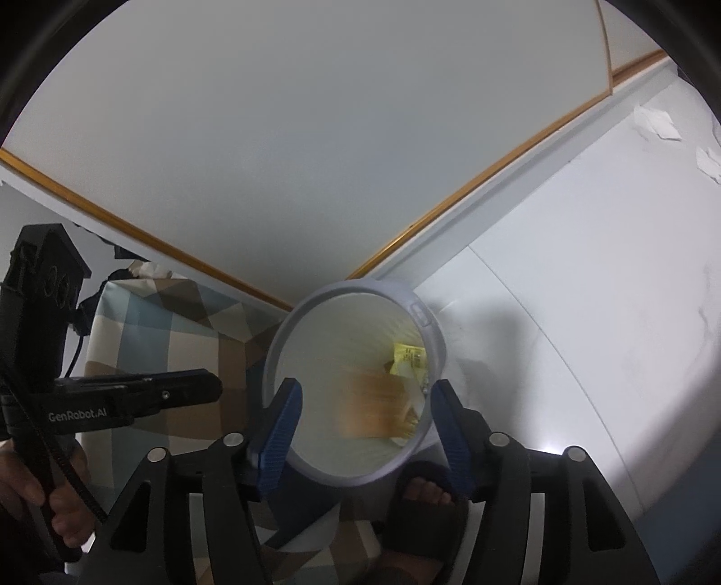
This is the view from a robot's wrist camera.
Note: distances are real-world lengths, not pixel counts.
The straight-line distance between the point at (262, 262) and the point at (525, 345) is 15 inches.
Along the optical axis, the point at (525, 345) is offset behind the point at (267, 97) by 8 inches.
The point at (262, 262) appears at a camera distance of 13 inches.
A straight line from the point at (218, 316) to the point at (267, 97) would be 12 inches long.
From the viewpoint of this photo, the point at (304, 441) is 11 inches away.
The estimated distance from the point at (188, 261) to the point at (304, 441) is 10 inches.
